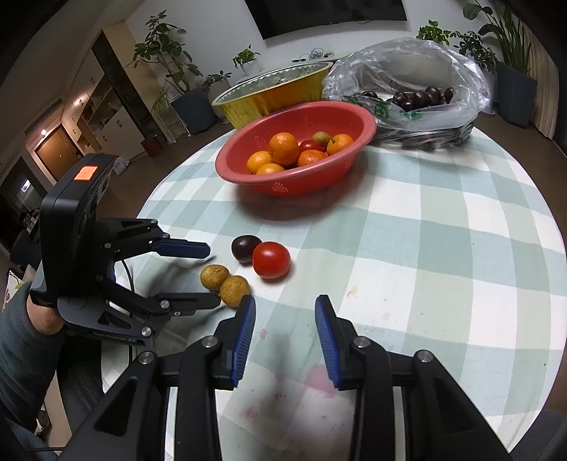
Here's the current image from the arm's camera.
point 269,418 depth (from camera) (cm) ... 12.0
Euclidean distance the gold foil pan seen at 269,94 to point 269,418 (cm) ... 38.2
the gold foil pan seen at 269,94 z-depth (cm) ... 26.8
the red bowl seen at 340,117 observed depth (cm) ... 25.3
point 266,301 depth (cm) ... 17.9
